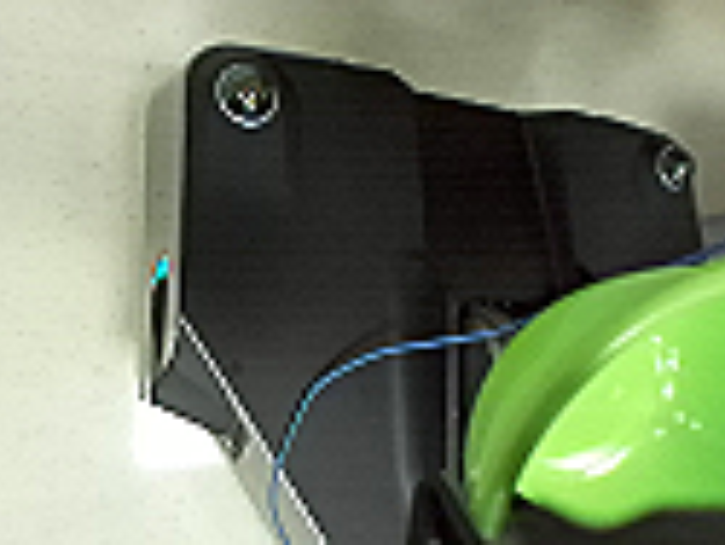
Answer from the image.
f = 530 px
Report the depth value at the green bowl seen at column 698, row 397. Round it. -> 0.14 meters
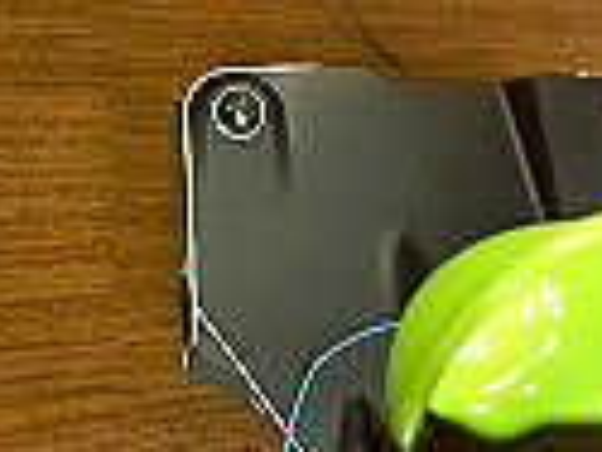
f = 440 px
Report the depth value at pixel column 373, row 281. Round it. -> 0.43 meters
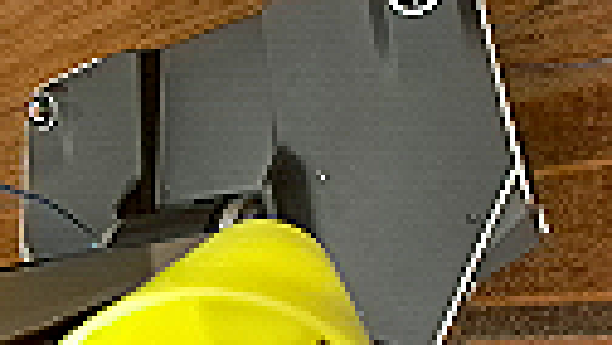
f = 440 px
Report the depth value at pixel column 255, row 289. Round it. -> 0.10 meters
